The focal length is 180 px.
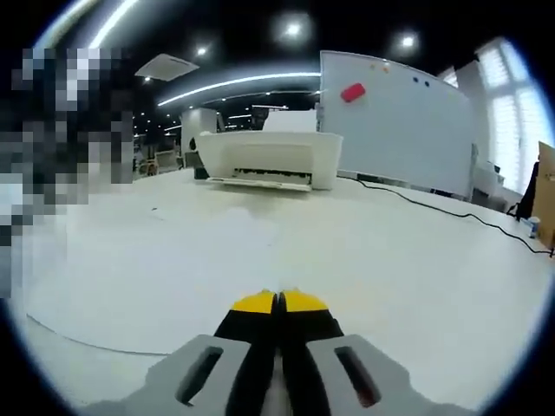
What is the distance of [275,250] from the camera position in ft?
0.615

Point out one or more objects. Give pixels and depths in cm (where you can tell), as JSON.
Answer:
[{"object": "sheet", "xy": [113, 295]}, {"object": "printer", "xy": [270, 158], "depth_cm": 49.9}]

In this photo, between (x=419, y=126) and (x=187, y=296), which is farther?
(x=419, y=126)

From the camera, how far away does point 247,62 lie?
2675 mm

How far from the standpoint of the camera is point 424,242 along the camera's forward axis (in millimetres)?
195

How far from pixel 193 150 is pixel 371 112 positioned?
273.6 cm

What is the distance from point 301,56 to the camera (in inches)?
98.05

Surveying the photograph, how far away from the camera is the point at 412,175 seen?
671mm

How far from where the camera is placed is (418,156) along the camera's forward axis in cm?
63.4

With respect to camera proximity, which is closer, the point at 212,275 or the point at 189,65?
the point at 212,275

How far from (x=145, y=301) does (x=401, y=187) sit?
85.4 centimetres

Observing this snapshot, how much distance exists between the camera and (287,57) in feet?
8.305

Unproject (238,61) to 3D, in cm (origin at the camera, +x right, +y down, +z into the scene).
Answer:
(-75.7, -289.5, 258.8)

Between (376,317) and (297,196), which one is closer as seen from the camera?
(376,317)

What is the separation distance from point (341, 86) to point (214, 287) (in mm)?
855

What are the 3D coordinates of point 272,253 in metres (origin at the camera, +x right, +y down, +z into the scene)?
(-0.005, 0.043, 0.180)

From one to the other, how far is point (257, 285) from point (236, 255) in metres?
0.049

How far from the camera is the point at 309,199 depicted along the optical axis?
38.0 centimetres
